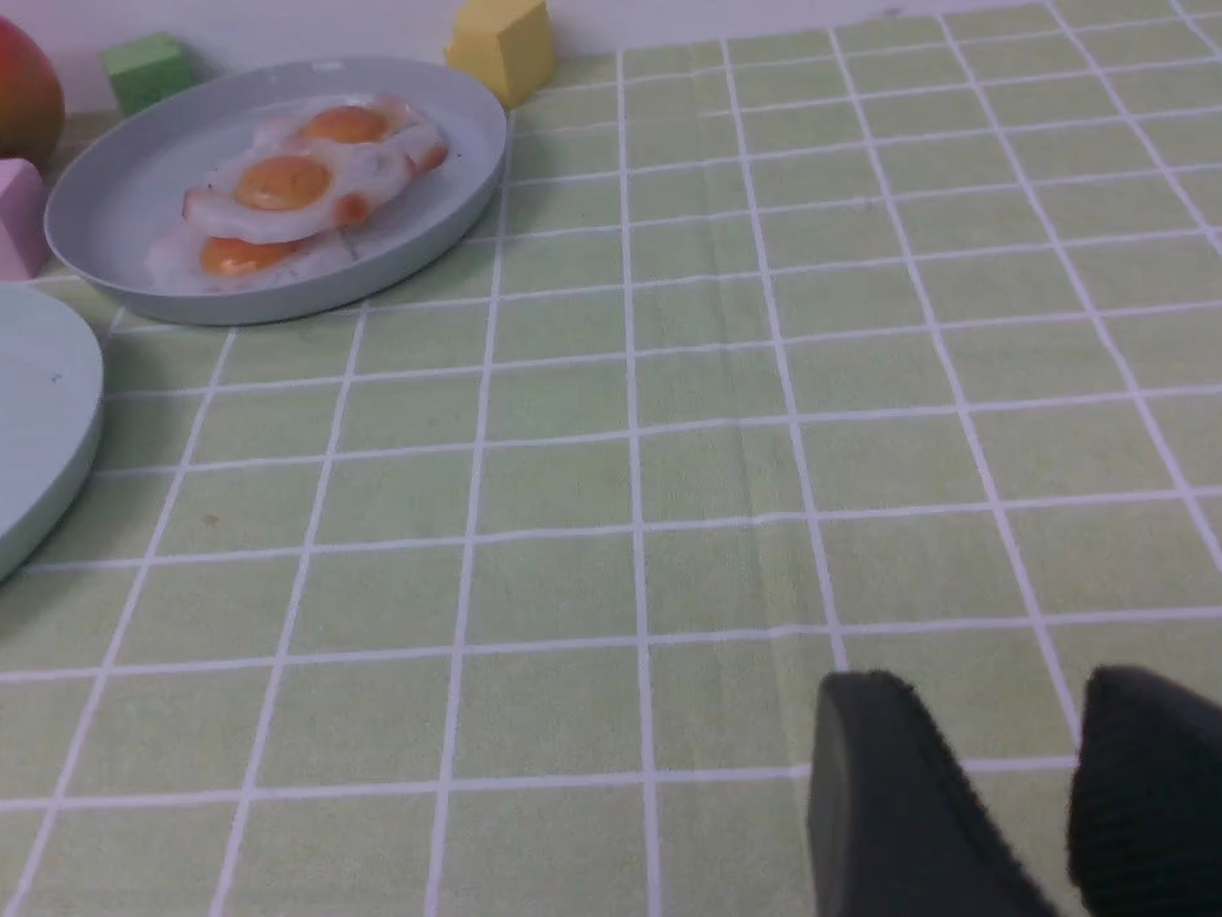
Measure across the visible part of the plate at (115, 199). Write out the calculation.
Physical span ~ 18.2 cm
Opposite edges: (50, 239), (504, 148)
Span in pixels = sqrt((504 - 50)**2 + (239 - 148)**2) = 463 px
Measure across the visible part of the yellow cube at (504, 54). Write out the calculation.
Physical span ~ 5.0 cm
Opposite edges: (446, 54), (555, 54)
Span in pixels = 555 - 446 = 109 px
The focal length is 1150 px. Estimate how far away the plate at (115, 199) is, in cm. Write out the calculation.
Depth = focal length * physical span / span in pixels = 1150 * 18.2 / 463 = 45.2 cm
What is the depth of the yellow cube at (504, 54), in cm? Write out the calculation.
Depth = focal length * physical span / span in pixels = 1150 * 5.0 / 109 = 52.8 cm
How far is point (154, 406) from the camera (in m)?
0.393
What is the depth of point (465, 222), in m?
0.437
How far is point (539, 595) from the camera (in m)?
0.309
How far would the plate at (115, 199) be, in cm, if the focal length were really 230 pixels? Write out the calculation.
Depth = focal length * physical span / span in pixels = 230 * 18.2 / 463 = 9.0 cm
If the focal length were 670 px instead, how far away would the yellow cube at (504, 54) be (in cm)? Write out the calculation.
Depth = focal length * physical span / span in pixels = 670 * 5.0 / 109 = 30.7 cm
